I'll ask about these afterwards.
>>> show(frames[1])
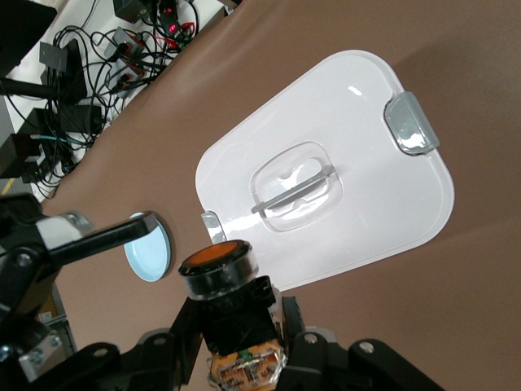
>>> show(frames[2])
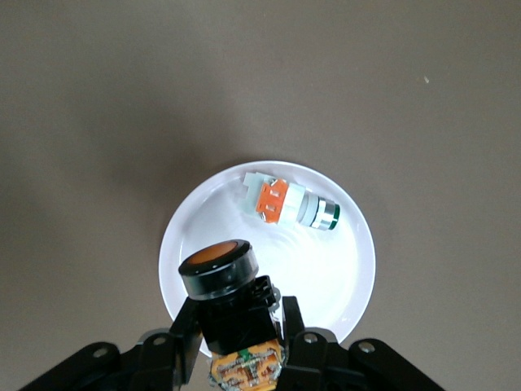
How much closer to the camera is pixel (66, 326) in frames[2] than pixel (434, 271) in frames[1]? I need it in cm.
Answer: 18.7 cm
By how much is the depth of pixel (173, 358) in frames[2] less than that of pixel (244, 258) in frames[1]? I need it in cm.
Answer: 3.0 cm
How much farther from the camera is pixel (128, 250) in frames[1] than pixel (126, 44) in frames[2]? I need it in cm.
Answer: 61.8 cm
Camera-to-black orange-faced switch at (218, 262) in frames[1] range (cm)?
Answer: around 13.0 cm
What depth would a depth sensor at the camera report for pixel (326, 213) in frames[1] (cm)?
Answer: around 38.7 cm
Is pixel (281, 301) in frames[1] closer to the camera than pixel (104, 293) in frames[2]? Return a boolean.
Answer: true
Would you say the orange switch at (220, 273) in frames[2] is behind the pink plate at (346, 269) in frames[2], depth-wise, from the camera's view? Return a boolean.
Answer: false
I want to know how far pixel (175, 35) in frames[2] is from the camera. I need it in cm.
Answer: around 25.9 cm
